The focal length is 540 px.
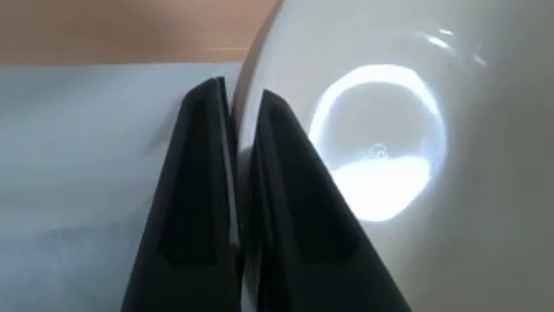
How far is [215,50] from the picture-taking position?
0.875 feet

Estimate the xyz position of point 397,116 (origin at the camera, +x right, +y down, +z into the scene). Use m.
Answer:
(0.038, -0.013, 0.182)

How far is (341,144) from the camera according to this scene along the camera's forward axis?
176 millimetres

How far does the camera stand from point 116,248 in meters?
0.96

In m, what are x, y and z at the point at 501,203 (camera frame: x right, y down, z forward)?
(0.072, 0.015, 0.190)

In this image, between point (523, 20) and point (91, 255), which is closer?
point (523, 20)

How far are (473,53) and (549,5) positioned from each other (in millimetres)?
24

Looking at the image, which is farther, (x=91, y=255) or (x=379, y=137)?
(x=91, y=255)

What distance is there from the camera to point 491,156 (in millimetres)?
191

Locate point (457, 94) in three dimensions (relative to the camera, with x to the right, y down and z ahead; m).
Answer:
(0.058, -0.020, 0.186)

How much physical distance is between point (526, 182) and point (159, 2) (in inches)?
6.84

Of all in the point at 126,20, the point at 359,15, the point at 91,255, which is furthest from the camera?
the point at 91,255

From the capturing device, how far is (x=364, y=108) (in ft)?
0.58

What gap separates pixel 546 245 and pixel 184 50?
0.17 meters

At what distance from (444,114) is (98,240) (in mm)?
867

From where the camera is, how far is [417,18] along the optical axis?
16.9cm

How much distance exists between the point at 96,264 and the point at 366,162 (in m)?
0.86

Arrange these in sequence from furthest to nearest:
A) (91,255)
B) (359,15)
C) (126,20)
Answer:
(91,255), (126,20), (359,15)

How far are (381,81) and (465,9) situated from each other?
0.106 ft

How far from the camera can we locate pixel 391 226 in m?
0.19

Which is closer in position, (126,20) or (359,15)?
(359,15)

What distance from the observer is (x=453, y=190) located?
0.628ft

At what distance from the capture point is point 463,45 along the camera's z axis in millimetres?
180
